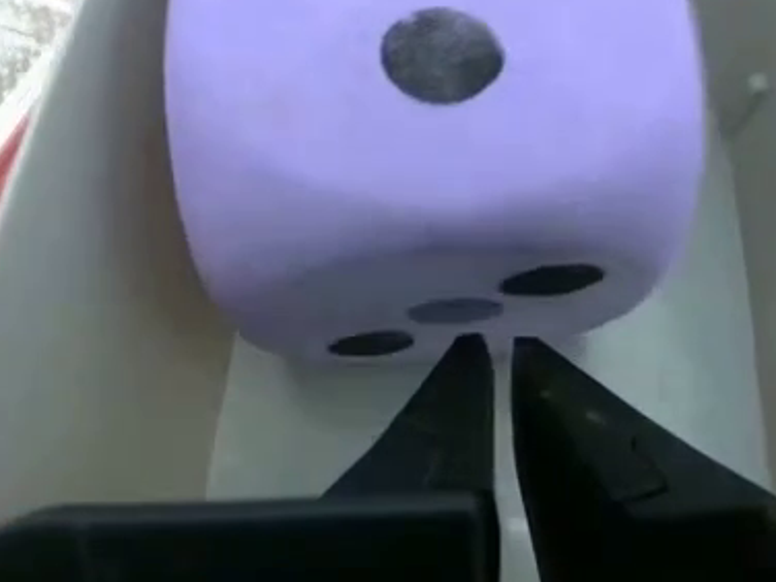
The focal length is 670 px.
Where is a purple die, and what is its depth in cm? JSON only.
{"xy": [434, 89], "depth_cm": 8.0}
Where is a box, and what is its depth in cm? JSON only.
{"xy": [110, 401], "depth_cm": 10.7}
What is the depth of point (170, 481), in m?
0.126
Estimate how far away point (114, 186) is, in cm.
10.2
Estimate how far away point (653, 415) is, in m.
0.148
